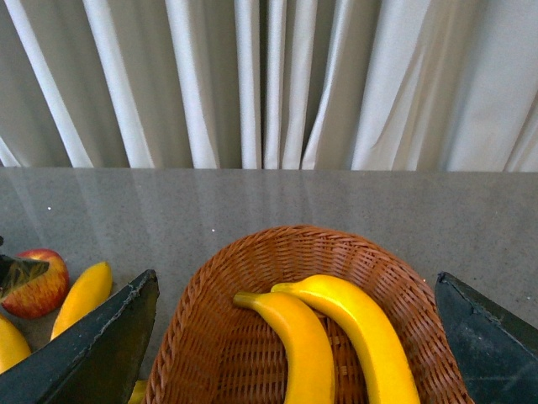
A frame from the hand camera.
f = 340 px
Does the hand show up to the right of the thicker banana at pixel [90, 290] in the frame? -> yep
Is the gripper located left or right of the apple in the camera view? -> right
